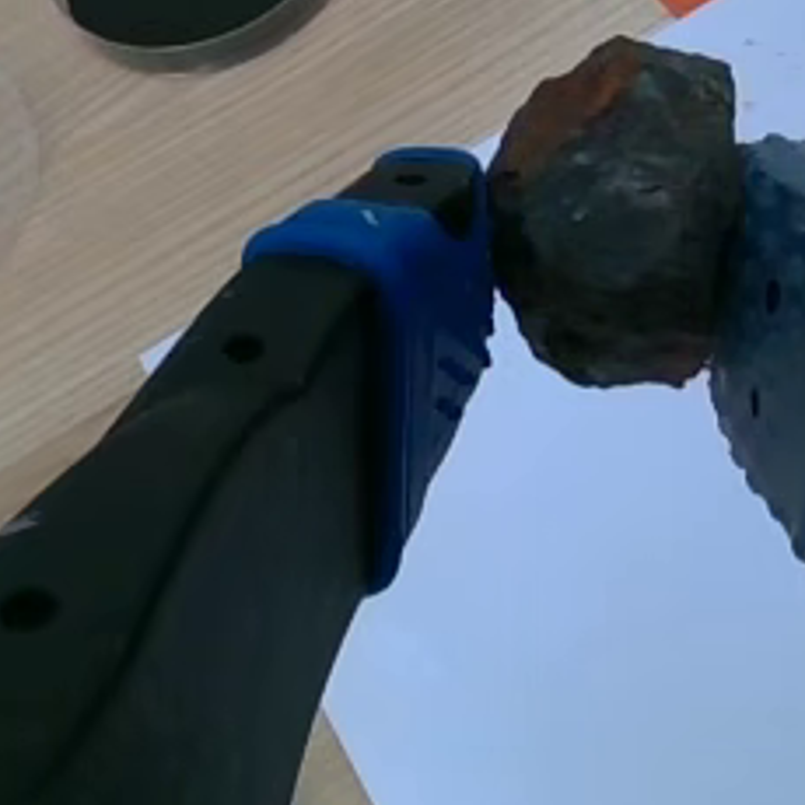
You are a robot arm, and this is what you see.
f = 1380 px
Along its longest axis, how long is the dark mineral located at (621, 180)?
About 1.3 inches

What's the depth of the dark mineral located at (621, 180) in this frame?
About 4.9 inches

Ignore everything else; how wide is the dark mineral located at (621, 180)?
About 0.9 inches

